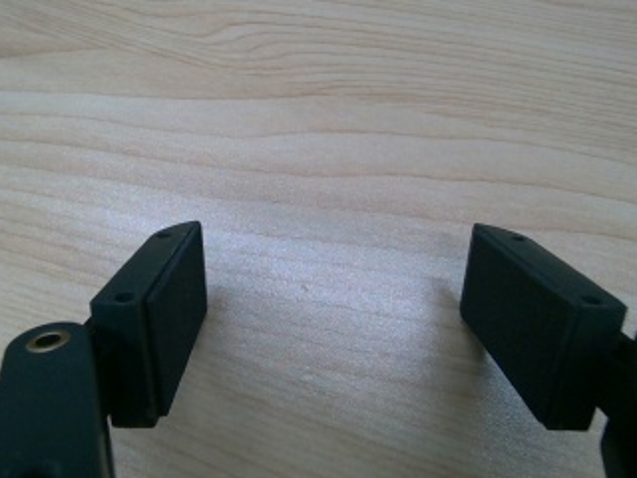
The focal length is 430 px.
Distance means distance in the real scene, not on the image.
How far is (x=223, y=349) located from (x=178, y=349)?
0.027m

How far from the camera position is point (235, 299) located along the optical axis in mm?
107

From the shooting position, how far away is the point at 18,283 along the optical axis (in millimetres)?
106

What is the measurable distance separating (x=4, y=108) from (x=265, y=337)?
0.375ft

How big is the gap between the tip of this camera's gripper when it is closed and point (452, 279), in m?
0.031

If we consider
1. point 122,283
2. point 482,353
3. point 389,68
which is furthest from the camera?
point 389,68

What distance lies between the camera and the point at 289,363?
3.95 inches

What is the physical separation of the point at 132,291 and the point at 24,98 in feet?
0.369

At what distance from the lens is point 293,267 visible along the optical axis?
0.369ft

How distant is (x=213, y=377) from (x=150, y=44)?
120 mm

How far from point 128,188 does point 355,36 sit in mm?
98

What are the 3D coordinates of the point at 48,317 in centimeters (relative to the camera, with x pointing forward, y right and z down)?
(10.3, -6.6, 1.9)

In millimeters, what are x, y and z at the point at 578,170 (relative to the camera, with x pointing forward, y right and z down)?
(134, 79, -21)

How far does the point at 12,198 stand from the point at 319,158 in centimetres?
8.9

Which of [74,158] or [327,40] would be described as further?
[327,40]

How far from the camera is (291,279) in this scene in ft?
0.363

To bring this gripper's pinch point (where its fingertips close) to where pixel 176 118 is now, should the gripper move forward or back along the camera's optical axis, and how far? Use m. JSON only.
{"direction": "forward", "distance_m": 0.023}

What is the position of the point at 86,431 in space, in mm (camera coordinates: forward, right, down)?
(46, -26, 21)

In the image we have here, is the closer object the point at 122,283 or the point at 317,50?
the point at 122,283

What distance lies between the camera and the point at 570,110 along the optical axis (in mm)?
147

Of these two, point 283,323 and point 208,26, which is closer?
point 283,323

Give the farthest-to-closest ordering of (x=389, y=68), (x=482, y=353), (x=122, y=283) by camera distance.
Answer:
(x=389, y=68)
(x=482, y=353)
(x=122, y=283)

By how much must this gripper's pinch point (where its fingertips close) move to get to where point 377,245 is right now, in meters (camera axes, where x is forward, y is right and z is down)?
(0.004, 0.012, -0.005)

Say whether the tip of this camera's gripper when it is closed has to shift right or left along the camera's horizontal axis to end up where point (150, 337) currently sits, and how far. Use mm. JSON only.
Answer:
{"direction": "left", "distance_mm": 29}

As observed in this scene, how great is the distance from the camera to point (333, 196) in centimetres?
12.4

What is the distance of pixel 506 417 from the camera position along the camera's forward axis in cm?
9.7

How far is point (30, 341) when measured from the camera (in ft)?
0.196
